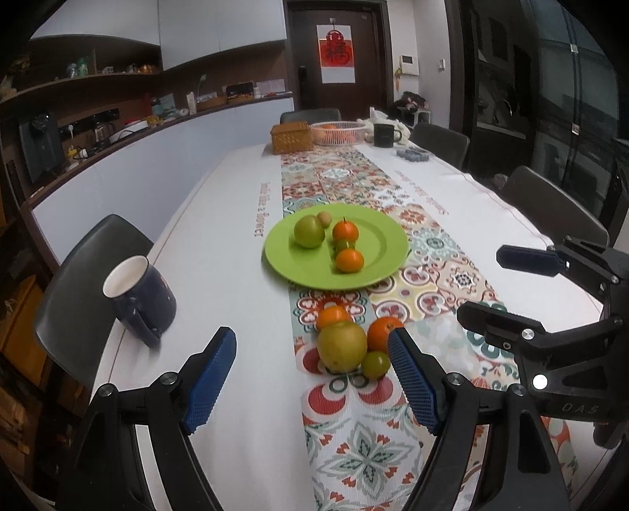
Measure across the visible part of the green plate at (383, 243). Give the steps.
Real size ~ 21.6 cm
Opposite edges: (264, 247), (408, 247)
Apparent size = 408 - 264 = 144 px
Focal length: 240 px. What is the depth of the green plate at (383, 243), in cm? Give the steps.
Distance = focal length * real size / apparent size = 240 * 21.6 / 144 = 36.0 cm
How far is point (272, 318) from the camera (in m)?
0.29
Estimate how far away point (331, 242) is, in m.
0.38
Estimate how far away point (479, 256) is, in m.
0.34
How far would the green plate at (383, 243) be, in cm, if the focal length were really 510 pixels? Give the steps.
Distance = focal length * real size / apparent size = 510 * 21.6 / 144 = 76.5 cm
